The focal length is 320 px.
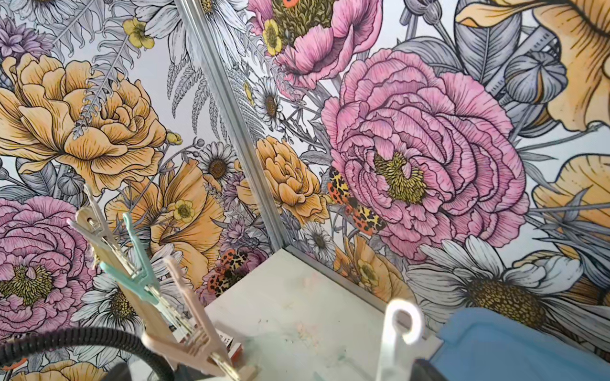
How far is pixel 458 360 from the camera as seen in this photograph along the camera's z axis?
1.325 feet

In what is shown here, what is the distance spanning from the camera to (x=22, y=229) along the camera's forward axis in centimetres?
61.1

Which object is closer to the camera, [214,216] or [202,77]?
[202,77]

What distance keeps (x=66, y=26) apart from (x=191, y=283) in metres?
0.647

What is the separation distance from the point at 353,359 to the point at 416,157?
0.382 meters

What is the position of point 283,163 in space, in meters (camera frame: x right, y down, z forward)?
(-0.059, -0.063, 0.815)

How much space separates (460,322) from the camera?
1.443 feet

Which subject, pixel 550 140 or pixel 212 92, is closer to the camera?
pixel 550 140

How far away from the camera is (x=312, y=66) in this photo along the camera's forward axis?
57.5 cm

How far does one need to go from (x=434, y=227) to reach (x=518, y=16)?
0.300 meters

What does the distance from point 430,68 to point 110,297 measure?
81.8cm

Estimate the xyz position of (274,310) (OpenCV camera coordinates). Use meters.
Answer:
(-0.080, 0.277, 0.787)

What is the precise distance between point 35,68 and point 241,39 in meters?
0.422

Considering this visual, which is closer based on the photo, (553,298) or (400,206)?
(553,298)

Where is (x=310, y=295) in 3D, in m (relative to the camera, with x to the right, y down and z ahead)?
(0.007, 0.243, 0.797)

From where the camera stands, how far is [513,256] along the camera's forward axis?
18.28 inches

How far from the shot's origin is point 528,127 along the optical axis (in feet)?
1.227

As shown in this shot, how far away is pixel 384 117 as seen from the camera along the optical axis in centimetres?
51.3

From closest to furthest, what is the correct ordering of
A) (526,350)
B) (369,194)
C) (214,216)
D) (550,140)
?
(550,140)
(526,350)
(369,194)
(214,216)

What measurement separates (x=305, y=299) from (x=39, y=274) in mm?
608

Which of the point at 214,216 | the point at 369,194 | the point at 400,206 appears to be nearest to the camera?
the point at 400,206

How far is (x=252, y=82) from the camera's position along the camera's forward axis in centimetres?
74.2

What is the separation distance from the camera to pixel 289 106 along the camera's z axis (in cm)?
68.1
